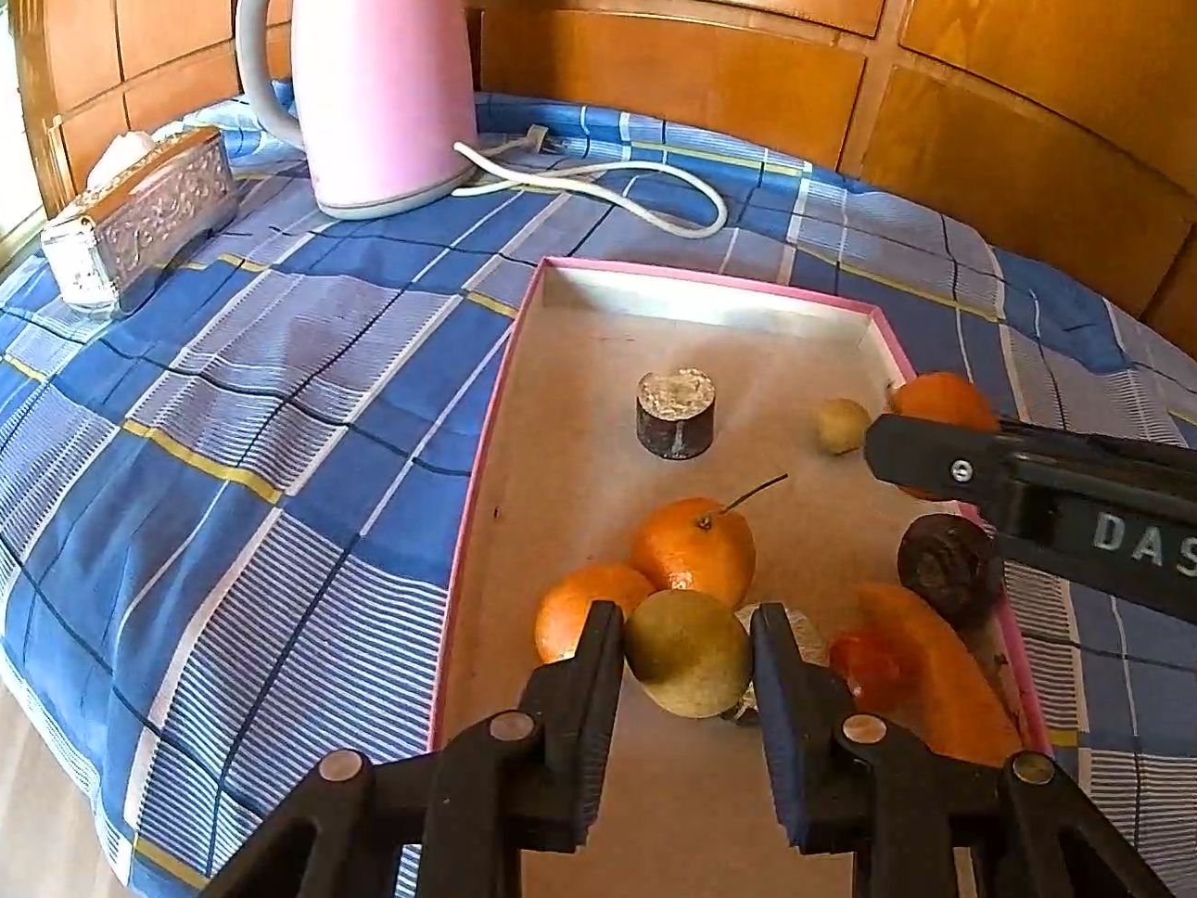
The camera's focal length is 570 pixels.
The gripper's maximum opening is 12 millimeters. Is the small tan fruit at pixel <685, 640> too wide to go between the fingers? yes
With respect to the kettle, where is the small tan fruit at pixel <685, 640> in depth from the camera: closer or farther? closer
Which side of the image would the small tan fruit at pixel <685, 640> move toward on its way to the kettle, the left or the right? left
Which horizontal direction in the frame leads the kettle to the red fruit at pixel <865, 661>? right
The small tan fruit at pixel <685, 640> doesn't move, so does the red fruit at pixel <865, 661> have to travel farther from the camera or closer to the camera to get to it? closer
